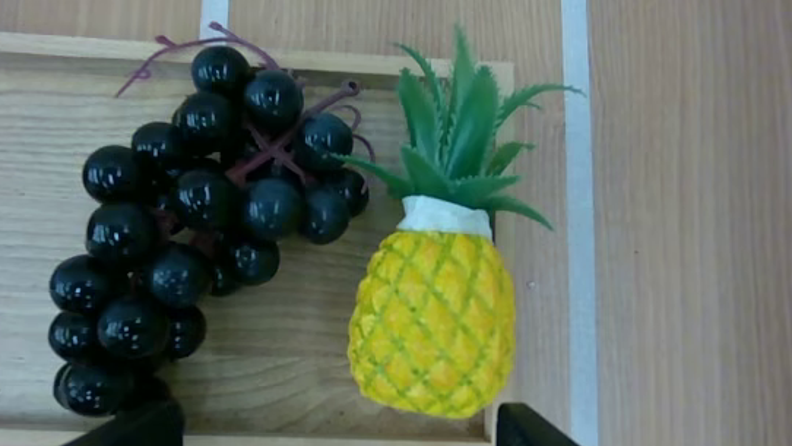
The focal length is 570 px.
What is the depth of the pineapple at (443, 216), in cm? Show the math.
Physical size ≈ 12.3 cm
Opposite edges: (417, 412), (467, 42)
Apparent size = √((467 − 417)² + (412 − 42)²) = 373 px
Distance = focal length × physical size ÷ apparent size = 570 × 12.3 ÷ 373 = 18.8 cm
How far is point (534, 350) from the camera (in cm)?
24.1
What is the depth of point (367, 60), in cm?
22.8
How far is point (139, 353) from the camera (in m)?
0.177
